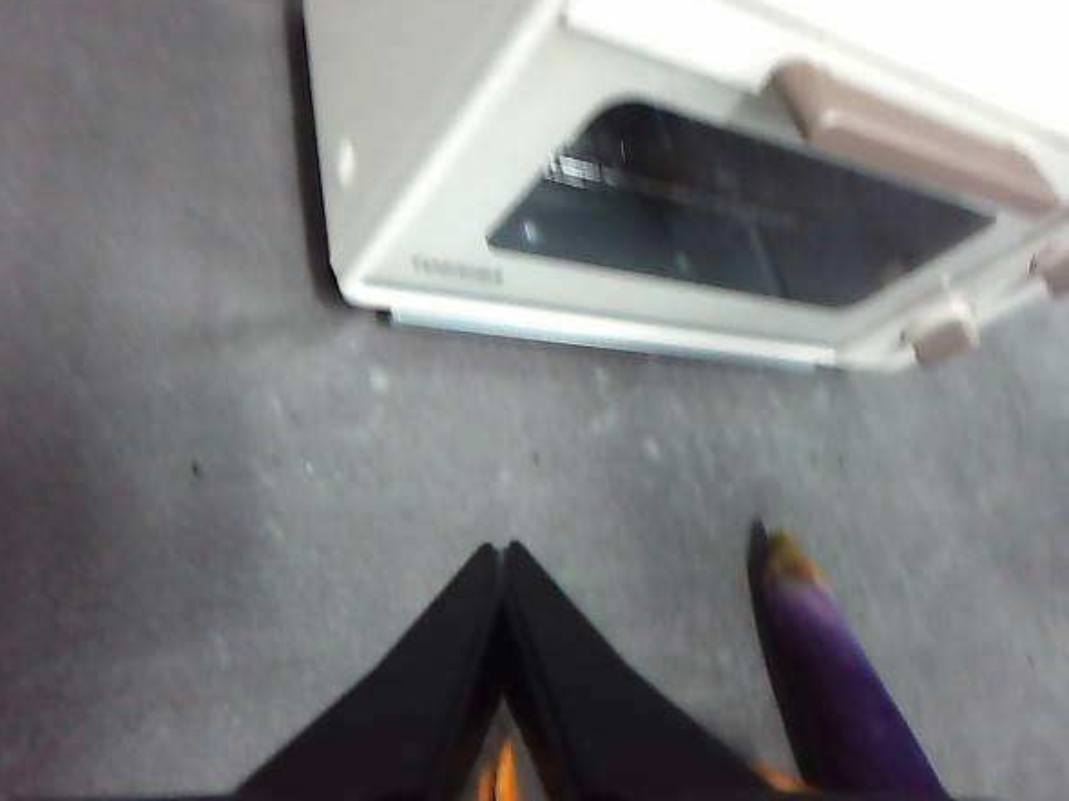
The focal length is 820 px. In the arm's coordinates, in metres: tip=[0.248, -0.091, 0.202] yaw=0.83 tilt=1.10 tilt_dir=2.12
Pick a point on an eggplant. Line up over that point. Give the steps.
Eggplant: pixel (854, 742)
Going straight down, the gripper lands at: (222, 797)
Gap right in the picture ≈ 0.255 m
Gap up in the picture ≈ 0.038 m
Picture right, in the arm's axes = (cos(yaw), sin(yaw)) = (cos(0.83), sin(0.83)) = (0.675, 0.738)
Picture up, in the arm's axes = (-sin(yaw), cos(yaw)) = (-0.738, 0.675)
Move = gap right · picture right + gap up · picture up = 0.255 · (0.675, 0.738) + 0.038 · (-0.738, 0.675) = (0.144, 0.214) m
New position = tip + move = (0.248, -0.091) + (0.144, 0.214) = (0.392, 0.123) m
Distance to move = √(0.144² + 0.214²) = 0.258 m
Already lined up (within 0.02 m)? 0.258 ≥ 0.02, so no
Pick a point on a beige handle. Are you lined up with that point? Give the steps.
Beige handle: pixel (848, 122)
Going straight down, the gripper lands at: (222, 797)
Gap right in the picture ≈ 0.103 m
Gap up in the picture ≈ 0.151 m
Picture right, in the arm's axes = (cos(yaw), sin(yaw)) = (cos(0.83), sin(0.83)) = (0.675, 0.738)
Picture up, in the arm's axes = (-sin(yaw), cos(yaw)) = (-0.738, 0.675)
Move = gap right · picture right + gap up · picture up = 0.103 · (0.675, 0.738) + 0.151 · (-0.738, 0.675) = (-0.042, 0.178) m
New position = tip + move = (0.248, -0.091) + (-0.042, 0.178) = (0.206, 0.087) m
Distance to move = √((-0.042)² + 0.178²) = 0.183 m
Lined up (within 0.02 m)? 0.183 ≥ 0.02, so no
